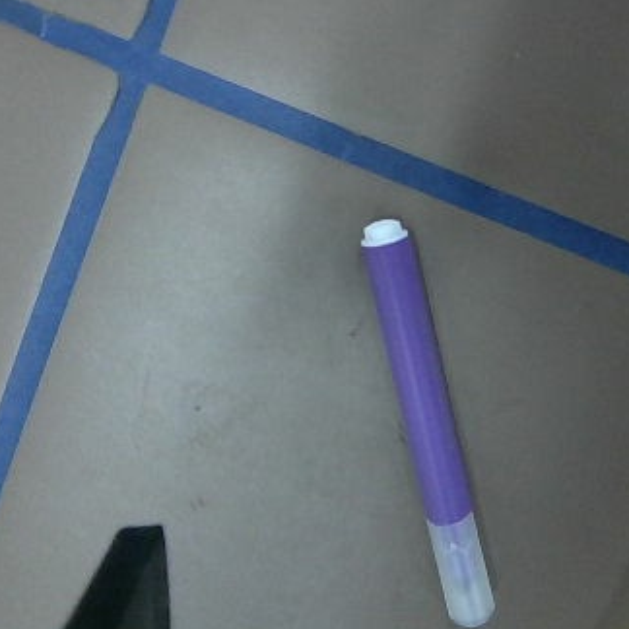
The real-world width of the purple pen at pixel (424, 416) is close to 16 millimeters.
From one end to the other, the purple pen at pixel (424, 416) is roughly 134 millimeters.
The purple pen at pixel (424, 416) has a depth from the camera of 276 millimeters.
